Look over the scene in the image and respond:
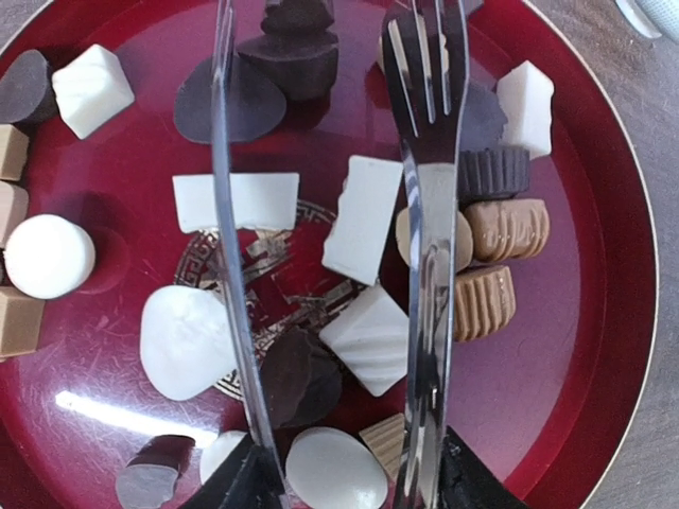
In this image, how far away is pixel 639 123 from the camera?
0.477 ft

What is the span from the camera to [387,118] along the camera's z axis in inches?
4.78

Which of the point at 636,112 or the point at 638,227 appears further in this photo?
the point at 636,112

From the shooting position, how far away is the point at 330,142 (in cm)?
11.9

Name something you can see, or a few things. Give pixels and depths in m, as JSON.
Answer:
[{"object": "red plate", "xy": [594, 350], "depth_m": 0.128}, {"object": "chocolate", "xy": [366, 217], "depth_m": 0.099}]

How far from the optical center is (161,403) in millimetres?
107

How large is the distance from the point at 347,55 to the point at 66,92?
0.345ft

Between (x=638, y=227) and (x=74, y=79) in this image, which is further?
(x=638, y=227)

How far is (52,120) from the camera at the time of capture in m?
0.10

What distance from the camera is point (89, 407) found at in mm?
103

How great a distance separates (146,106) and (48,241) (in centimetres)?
5.9

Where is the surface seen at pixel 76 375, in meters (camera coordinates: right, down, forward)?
(-0.100, 0.046, 0.103)

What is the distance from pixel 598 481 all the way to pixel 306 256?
0.15 metres

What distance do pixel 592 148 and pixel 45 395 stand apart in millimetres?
247

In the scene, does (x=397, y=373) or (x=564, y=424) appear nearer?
(x=397, y=373)

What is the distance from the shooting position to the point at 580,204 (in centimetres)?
13.1

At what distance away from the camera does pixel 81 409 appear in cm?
10.2

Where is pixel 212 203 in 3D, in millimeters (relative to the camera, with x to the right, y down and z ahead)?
(-36, -13, 94)
